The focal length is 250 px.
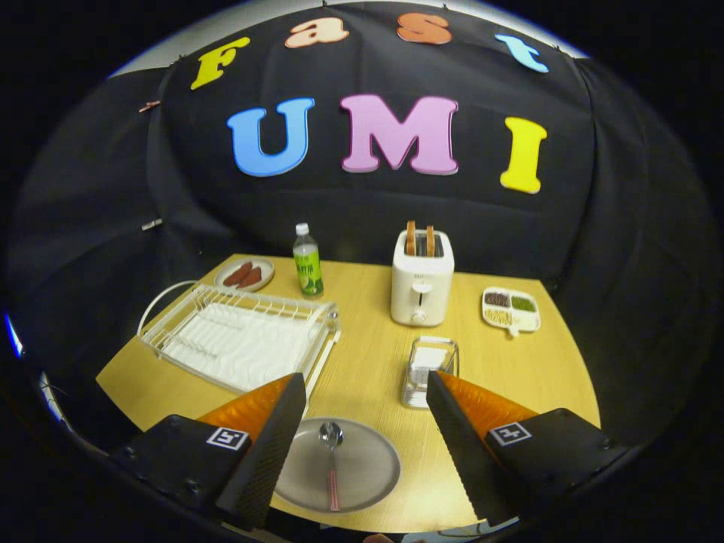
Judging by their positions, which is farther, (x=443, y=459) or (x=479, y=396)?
(x=443, y=459)

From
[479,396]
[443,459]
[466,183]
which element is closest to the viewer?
[479,396]

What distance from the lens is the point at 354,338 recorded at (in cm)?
49.7

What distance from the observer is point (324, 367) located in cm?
42.7

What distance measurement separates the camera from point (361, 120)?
0.588 metres

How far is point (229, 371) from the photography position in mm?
380

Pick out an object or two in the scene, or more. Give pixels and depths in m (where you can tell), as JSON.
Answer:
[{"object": "plate", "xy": [361, 467]}, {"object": "counter", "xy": [369, 354], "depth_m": 0.452}, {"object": "spoon", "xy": [332, 460], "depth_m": 0.247}]

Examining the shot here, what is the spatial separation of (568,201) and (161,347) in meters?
1.328

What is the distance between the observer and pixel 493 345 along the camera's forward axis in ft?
1.446

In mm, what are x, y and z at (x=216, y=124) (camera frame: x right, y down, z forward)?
(-525, -614, 610)

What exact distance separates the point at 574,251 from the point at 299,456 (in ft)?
3.698

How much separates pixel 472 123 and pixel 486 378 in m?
0.753

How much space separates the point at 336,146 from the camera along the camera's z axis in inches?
25.36

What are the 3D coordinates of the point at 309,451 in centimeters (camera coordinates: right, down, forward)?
(-7.9, 29.8, 26.0)

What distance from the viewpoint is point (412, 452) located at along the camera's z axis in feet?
0.839

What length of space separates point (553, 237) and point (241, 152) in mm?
1146

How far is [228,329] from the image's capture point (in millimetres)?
490

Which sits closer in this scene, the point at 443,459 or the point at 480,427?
the point at 480,427
